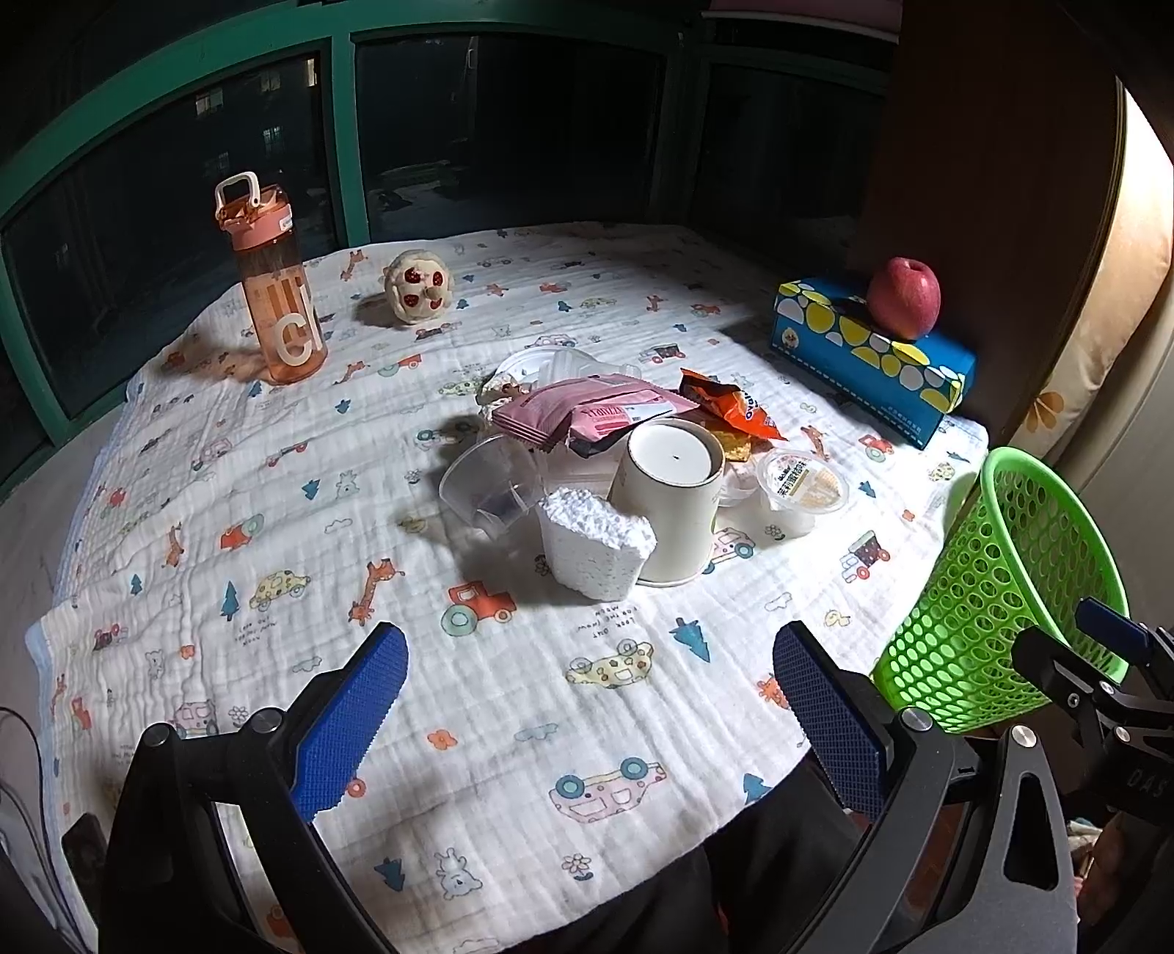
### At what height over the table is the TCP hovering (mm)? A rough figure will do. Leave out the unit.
116

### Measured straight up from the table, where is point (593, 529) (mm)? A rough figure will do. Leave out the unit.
59

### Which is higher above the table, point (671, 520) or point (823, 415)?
point (671, 520)

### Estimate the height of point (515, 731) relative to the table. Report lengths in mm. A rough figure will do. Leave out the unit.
0

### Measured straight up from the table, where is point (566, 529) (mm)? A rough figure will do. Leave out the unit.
58

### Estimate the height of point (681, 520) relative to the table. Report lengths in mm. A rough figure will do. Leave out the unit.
57

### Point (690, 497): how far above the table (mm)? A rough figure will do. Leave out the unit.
73

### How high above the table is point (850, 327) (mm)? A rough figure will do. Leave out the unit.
77

